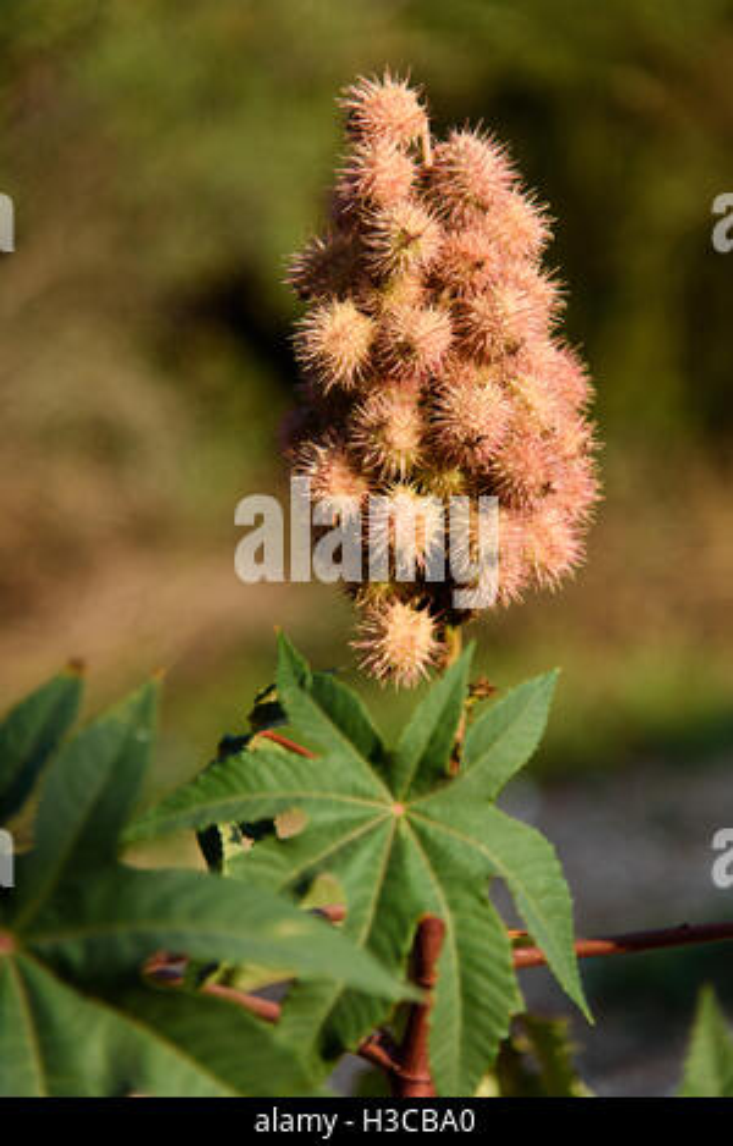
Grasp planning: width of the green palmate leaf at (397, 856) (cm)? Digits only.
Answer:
12.6
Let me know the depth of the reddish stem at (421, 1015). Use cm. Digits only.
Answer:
61.5
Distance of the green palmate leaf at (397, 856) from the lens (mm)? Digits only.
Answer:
592
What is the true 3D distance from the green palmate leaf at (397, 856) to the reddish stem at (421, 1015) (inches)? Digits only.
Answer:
2.3
